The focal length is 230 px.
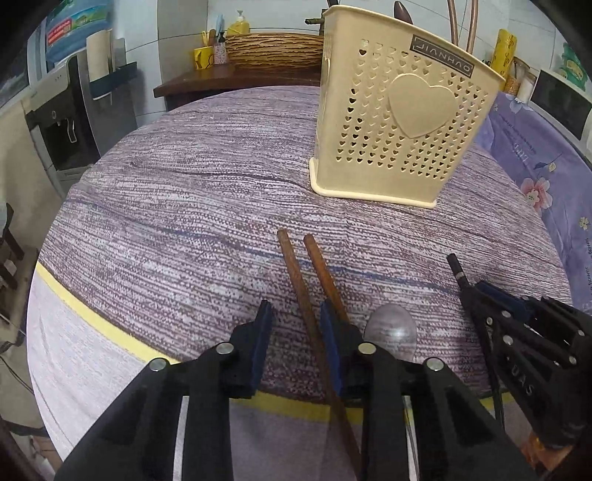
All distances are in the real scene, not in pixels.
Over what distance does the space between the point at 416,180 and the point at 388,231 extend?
2.25 inches

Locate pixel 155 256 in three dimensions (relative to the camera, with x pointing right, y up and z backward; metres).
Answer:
(-0.102, -0.006, -0.142)

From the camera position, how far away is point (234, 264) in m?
0.145

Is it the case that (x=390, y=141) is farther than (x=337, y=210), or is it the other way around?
(x=337, y=210)

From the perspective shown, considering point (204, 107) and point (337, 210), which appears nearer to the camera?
point (337, 210)

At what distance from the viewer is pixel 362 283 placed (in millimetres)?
145

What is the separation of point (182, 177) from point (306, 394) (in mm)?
209

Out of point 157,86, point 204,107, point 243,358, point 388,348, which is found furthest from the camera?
point 157,86

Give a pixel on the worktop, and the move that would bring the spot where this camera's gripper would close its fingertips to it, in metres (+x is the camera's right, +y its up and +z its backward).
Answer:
(184, 207), offset (-0.093, 0.069, -0.041)

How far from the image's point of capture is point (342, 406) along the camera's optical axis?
9.8cm

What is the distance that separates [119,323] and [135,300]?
0.83 inches

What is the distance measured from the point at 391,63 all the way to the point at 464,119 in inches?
3.03

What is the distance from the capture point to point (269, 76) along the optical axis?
0.511 meters

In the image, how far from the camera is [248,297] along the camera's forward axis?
13.2 centimetres

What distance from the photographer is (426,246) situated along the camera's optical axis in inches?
6.64

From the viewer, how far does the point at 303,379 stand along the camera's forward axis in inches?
4.20

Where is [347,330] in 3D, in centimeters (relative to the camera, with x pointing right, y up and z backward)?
(2.2, -3.6, -9.3)

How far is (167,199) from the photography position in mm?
175
